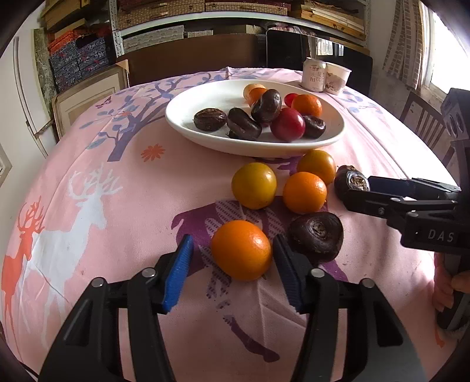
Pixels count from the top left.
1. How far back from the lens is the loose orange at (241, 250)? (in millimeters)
101
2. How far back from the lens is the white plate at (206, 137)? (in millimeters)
158
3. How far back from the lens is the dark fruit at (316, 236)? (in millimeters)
113
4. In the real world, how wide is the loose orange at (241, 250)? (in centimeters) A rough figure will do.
4
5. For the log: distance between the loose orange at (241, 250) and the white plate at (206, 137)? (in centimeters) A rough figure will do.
10
